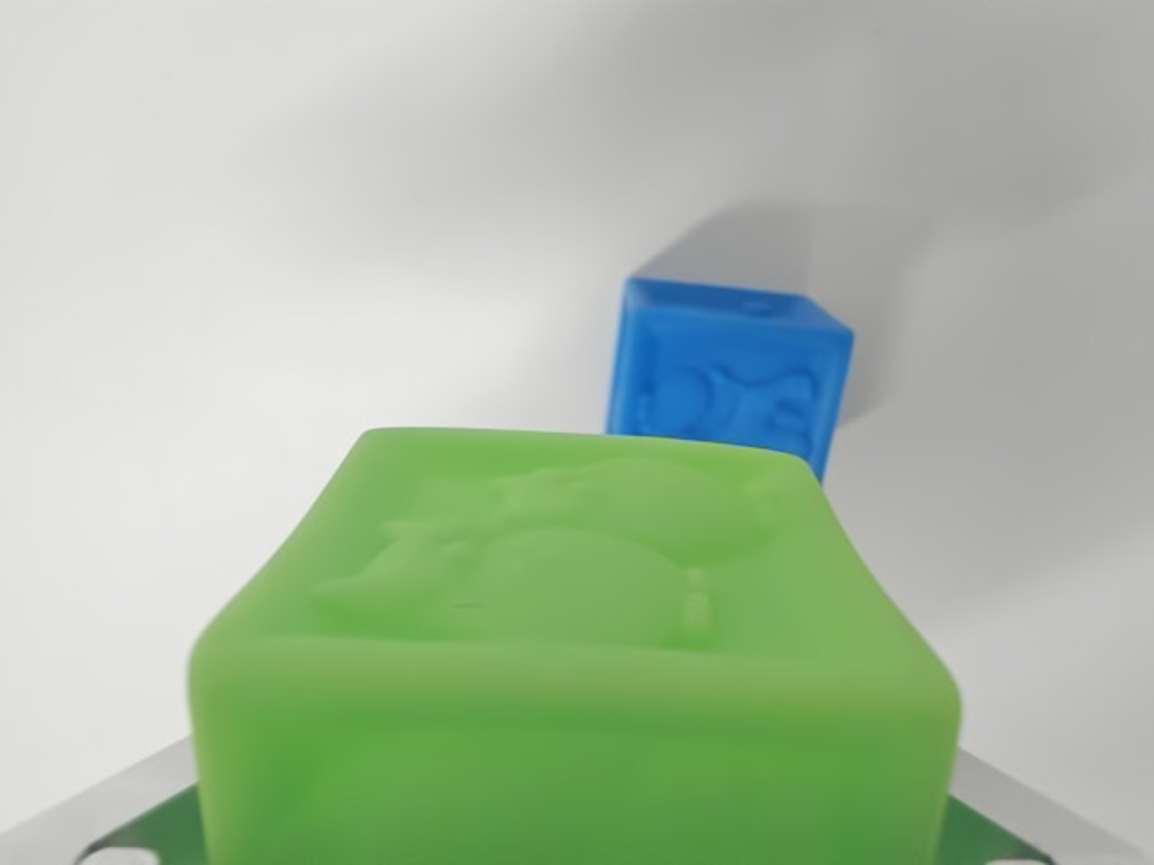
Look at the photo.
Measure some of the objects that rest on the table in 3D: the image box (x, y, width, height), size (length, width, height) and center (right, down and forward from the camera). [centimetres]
1. blue cube: [608, 278, 245, 200], [5.5, 3.5, 5.2], [3.7, -2.1, 24.4] cm

